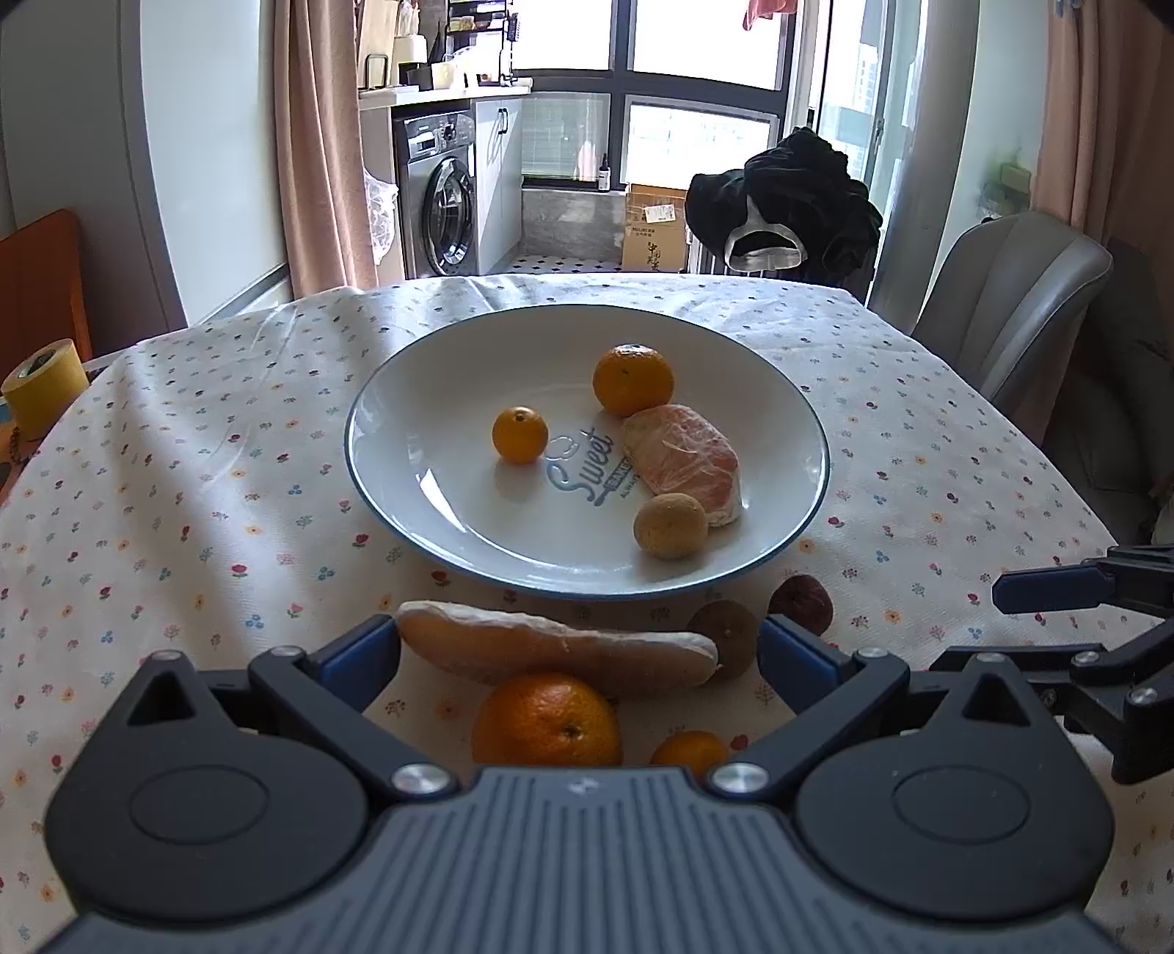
Would the large orange located at (547, 723) need a longer hook than the tan round fruit located at (670, 525) to pull it in to the camera?
no
Rotating the picture 90 degrees counterclockwise, which would sit farther right, the tan round fruit located at (670, 525) or the small orange located at (690, 753)?
the small orange
